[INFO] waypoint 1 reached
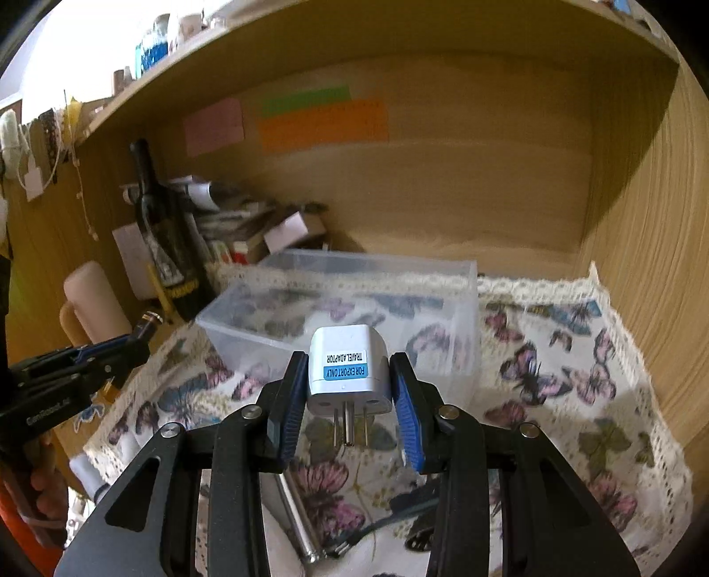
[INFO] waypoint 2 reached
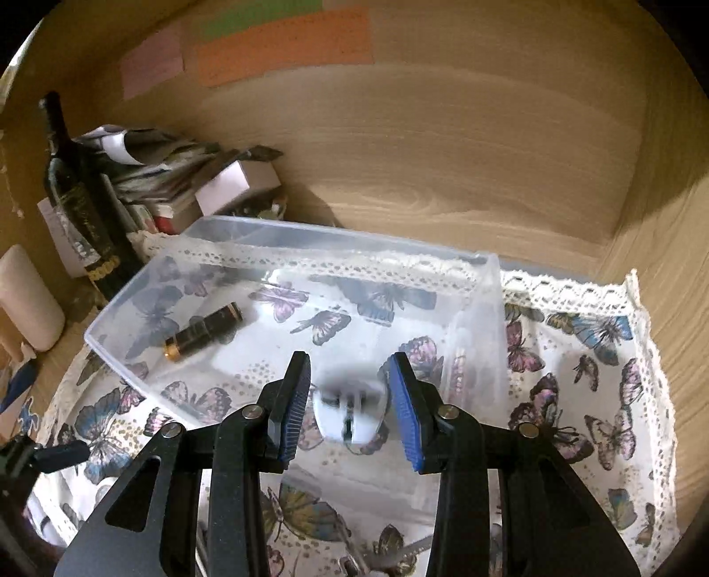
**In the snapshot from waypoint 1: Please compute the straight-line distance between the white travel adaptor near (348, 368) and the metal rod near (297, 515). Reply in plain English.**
The segment joining the white travel adaptor near (348, 368) and the metal rod near (297, 515) has a length of 13.5 centimetres.

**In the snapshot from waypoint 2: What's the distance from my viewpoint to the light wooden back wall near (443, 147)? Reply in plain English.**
The light wooden back wall near (443, 147) lies at roughly 23.6 centimetres from the camera.

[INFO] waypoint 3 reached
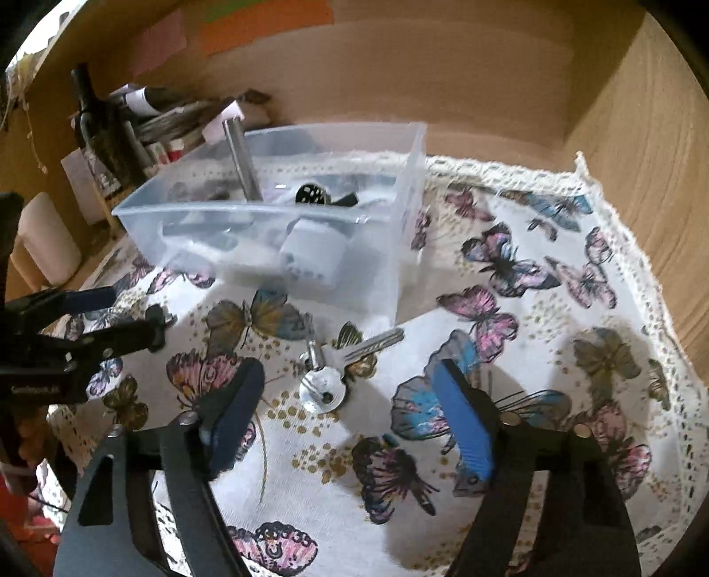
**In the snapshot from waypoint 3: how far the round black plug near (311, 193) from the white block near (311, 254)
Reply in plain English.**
The distance separating the round black plug near (311, 193) and the white block near (311, 254) is roughly 10.1 centimetres.

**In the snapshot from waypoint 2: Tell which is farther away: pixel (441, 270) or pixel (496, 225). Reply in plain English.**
Between pixel (441, 270) and pixel (496, 225), the object deeper in the scene is pixel (496, 225).

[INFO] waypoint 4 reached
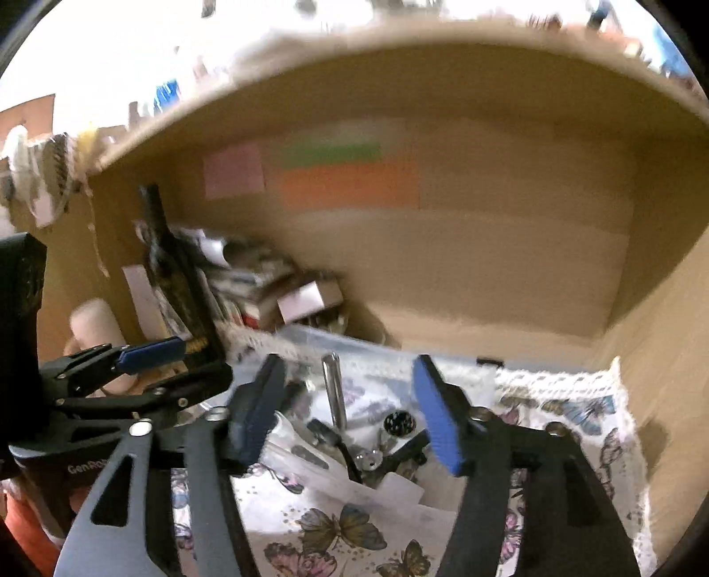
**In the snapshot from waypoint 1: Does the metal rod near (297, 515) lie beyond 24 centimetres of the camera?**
nope

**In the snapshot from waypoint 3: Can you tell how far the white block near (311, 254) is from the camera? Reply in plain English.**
Seen from the camera, the white block near (311, 254) lies at a depth of 14.3 centimetres.

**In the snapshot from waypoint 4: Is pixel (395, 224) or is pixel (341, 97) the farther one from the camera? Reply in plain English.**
Between pixel (395, 224) and pixel (341, 97), the object deeper in the scene is pixel (395, 224).

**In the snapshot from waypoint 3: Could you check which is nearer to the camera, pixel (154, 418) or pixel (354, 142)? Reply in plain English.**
Between pixel (154, 418) and pixel (354, 142), the lens is nearest to pixel (154, 418).

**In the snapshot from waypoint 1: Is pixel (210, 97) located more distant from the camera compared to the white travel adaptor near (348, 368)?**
yep

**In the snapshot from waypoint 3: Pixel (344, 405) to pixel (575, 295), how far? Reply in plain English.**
As the crow flies, pixel (344, 405) to pixel (575, 295) is 18.2 centimetres.

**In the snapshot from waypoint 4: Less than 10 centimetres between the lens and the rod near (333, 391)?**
nope

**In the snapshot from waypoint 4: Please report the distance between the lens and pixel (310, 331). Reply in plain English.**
In camera coordinates, pixel (310, 331) has a depth of 33.1 centimetres.

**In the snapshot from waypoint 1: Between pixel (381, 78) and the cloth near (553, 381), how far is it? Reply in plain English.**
The Euclidean distance from the cloth near (553, 381) to pixel (381, 78) measures 41.9 centimetres.

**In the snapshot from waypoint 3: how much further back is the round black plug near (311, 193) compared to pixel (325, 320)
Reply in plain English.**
Relative to pixel (325, 320), the round black plug near (311, 193) is further back by 5.3 centimetres.

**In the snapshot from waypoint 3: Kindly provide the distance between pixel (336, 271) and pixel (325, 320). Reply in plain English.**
The estimated distance from pixel (325, 320) to pixel (336, 271) is 3.5 centimetres.

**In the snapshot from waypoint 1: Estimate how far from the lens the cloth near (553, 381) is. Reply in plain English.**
From the lens, the cloth near (553, 381) is about 20.7 centimetres away.

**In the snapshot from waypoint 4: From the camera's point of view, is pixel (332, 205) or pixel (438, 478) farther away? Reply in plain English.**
Of the two, pixel (438, 478) and pixel (332, 205), the farther is pixel (332, 205).

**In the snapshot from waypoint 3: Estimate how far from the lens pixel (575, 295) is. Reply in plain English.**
Pixel (575, 295) sits 15.3 centimetres from the camera.

